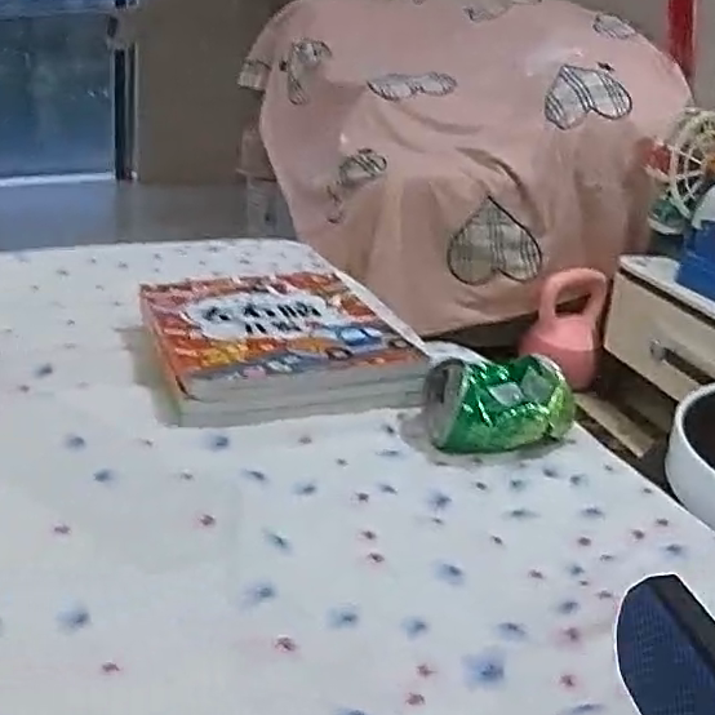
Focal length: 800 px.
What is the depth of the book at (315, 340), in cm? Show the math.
Real span ≈ 16.9 cm
Endpoints: (156, 355), (403, 333)
Span in pixels = sqrt((403 - 156)^2 + (355 - 333)^2) = 248 px
Depth = focal length * real span / span in pixels = 800 * 16.9 / 248 = 54.5 cm
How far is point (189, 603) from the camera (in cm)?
32.3
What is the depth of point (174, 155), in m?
3.733
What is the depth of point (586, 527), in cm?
37.9
